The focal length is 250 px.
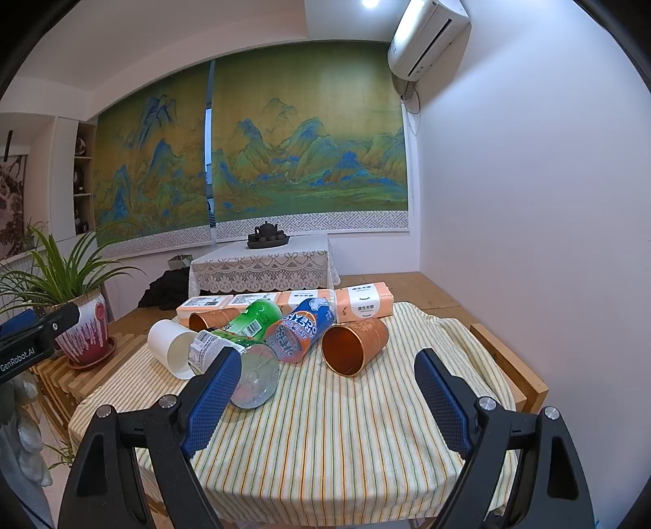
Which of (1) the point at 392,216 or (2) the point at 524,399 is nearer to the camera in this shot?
(2) the point at 524,399

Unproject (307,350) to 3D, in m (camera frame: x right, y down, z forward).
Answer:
(-0.030, 0.111, 0.393)

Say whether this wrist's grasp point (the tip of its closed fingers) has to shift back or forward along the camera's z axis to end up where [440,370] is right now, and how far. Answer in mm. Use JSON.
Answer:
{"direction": "back", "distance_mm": 43}

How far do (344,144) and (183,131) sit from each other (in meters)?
1.295

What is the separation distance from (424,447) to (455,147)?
139.8 cm

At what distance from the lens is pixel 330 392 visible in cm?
29.6

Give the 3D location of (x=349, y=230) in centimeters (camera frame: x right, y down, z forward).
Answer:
(17.0, -37.7, 181.1)

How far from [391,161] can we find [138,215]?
2.151 m

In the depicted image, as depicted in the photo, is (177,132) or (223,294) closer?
(223,294)

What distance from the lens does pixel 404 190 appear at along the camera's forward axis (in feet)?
5.629

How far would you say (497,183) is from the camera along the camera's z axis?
0.810 metres

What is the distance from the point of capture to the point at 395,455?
0.194 meters

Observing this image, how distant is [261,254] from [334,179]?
0.882 m

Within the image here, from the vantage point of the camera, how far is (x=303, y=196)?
68.21 inches

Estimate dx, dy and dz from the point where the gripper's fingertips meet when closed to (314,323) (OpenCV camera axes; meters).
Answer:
(-0.020, 0.028, 0.254)

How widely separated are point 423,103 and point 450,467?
1.904m

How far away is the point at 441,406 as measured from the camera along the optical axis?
77mm

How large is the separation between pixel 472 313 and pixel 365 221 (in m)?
1.010

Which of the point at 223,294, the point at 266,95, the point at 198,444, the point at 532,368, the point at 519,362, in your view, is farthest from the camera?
the point at 266,95

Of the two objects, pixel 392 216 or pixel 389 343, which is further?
pixel 392 216

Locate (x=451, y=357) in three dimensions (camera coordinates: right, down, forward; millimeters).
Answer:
(190, 116, 337)

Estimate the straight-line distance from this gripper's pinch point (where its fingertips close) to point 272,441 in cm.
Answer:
16.9

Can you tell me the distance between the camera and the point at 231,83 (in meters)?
1.408

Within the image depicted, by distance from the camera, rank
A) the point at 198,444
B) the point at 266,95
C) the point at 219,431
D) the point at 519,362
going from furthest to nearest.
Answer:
the point at 266,95 > the point at 519,362 > the point at 219,431 > the point at 198,444

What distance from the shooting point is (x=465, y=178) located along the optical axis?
1060 millimetres

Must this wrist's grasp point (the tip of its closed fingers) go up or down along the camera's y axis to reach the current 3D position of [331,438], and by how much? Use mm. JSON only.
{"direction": "down", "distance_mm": 126}

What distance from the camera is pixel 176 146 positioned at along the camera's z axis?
1.540 m
